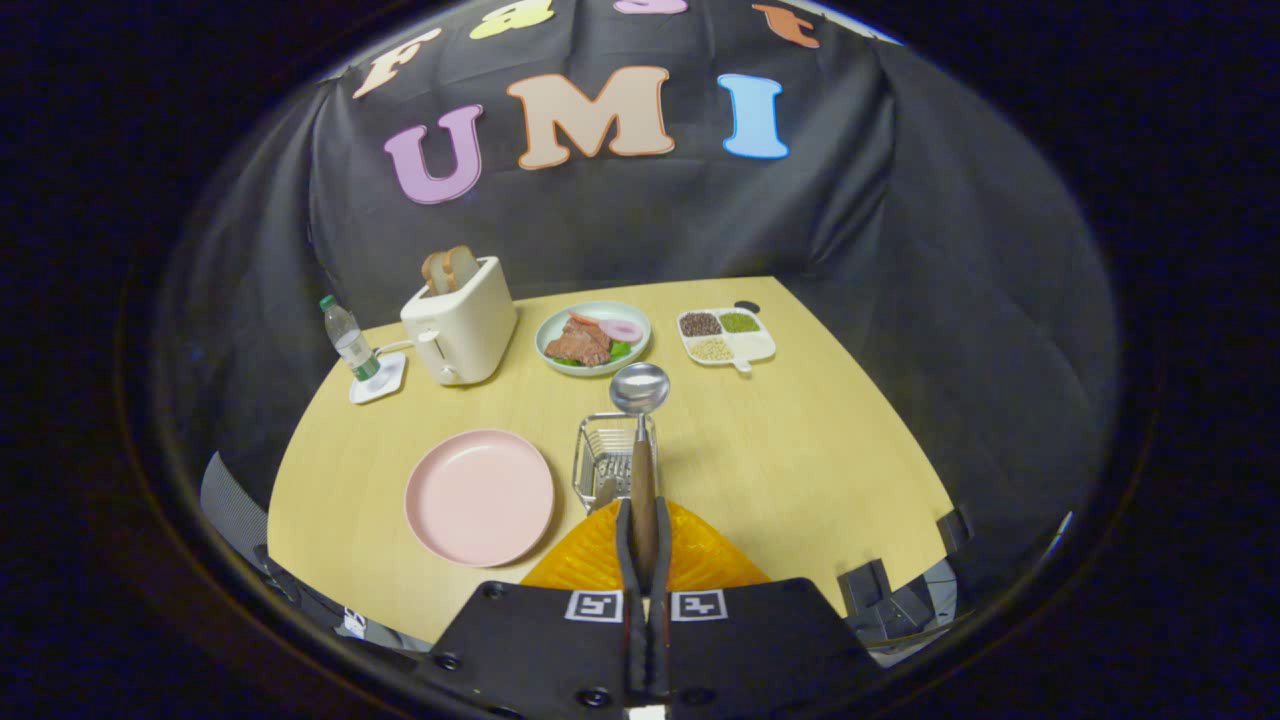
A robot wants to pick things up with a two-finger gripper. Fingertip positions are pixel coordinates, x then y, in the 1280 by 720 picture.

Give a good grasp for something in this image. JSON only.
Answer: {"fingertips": [[504, 495], [571, 492]]}

